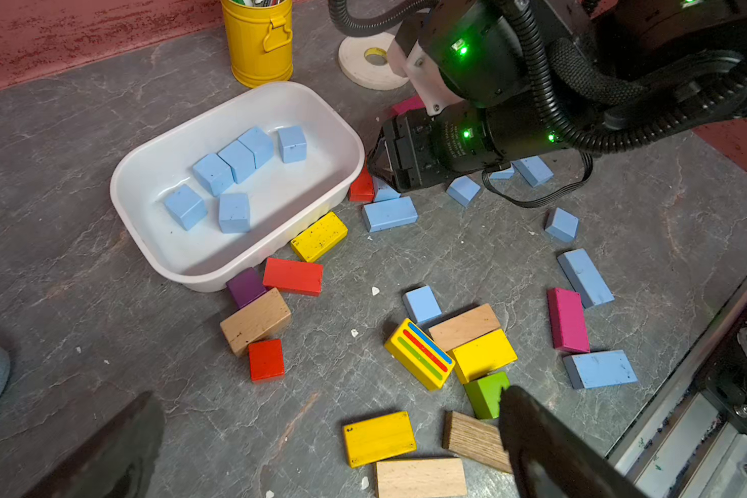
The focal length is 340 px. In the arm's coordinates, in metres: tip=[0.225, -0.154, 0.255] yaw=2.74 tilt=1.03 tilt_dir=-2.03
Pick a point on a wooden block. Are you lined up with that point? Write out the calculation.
Wooden block: pixel (407, 479)
Spot straight below the gripper: (305, 428)
Error right in the image ≈ 0.085 m
Error up in the image ≈ -0.034 m
Image right, in the arm's axes = (cos(yaw), sin(yaw)) = (cos(2.74), sin(2.74)) = (-0.920, 0.391)
Image up, in the arm's axes = (-sin(yaw), cos(yaw)) = (-0.391, -0.920)
Move = error right × image right + error up × image up = 0.085 × (-0.920, 0.391) + (-0.034) × (-0.391, -0.920) = (-0.065, 0.065) m
Target = tip + move = (0.225, -0.154) + (-0.065, 0.065) = (0.160, -0.089) m
Distance to move = √((-0.065)² + 0.065²) = 0.092 m
Lined up (within 0.02 m)? 0.092 ≥ 0.02, so no
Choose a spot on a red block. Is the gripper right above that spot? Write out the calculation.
Red block: pixel (292, 276)
Spot straight below the gripper: (305, 428)
Error right in the image ≈ -0.019 m
Error up in the image ≈ 0.127 m
Image right, in the arm's axes = (cos(yaw), sin(yaw)) = (cos(2.74), sin(2.74)) = (-0.920, 0.391)
Image up, in the arm's axes = (-sin(yaw), cos(yaw)) = (-0.391, -0.920)
Move = error right × image right + error up × image up = -0.019 × (-0.920, 0.391) + 0.127 × (-0.391, -0.920) = (-0.032, -0.124) m
Target = tip + move = (0.225, -0.154) + (-0.032, -0.124) = (0.193, -0.278) m
Distance to move = √((-0.032)² + (-0.124)²) = 0.128 m
Lined up (within 0.02 m)? 0.128 ≥ 0.02, so no
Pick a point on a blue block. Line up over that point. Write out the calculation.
Blue block: pixel (586, 280)
Spot straight below the gripper: (305, 428)
Error right in the image ≈ 0.311 m
Error up in the image ≈ 0.134 m
Image right, in the arm's axes = (cos(yaw), sin(yaw)) = (cos(2.74), sin(2.74)) = (-0.920, 0.391)
Image up, in the arm's axes = (-sin(yaw), cos(yaw)) = (-0.391, -0.920)
Move = error right × image right + error up × image up = 0.311 × (-0.920, 0.391) + 0.134 × (-0.391, -0.920) = (-0.339, -0.002) m
Target = tip + move = (0.225, -0.154) + (-0.339, -0.002) = (-0.114, -0.156) m
Distance to move = √((-0.339)² + (-0.002)²) = 0.339 m
Lined up to begin with (within 0.02 m)? 0.339 ≥ 0.02, so no
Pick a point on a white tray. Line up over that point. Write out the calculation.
White tray: pixel (296, 192)
Spot straight below the gripper: (305, 428)
Error right in the image ≈ -0.021 m
Error up in the image ≈ 0.233 m
Image right, in the arm's axes = (cos(yaw), sin(yaw)) = (cos(2.74), sin(2.74)) = (-0.920, 0.391)
Image up, in the arm's axes = (-sin(yaw), cos(yaw)) = (-0.391, -0.920)
Move = error right × image right + error up × image up = -0.021 × (-0.920, 0.391) + 0.233 × (-0.391, -0.920) = (-0.072, -0.223) m
Target = tip + move = (0.225, -0.154) + (-0.072, -0.223) = (0.153, -0.377) m
Distance to move = √((-0.072)² + (-0.223)²) = 0.234 m
Lined up to begin with (within 0.02 m)? 0.234 ≥ 0.02, so no
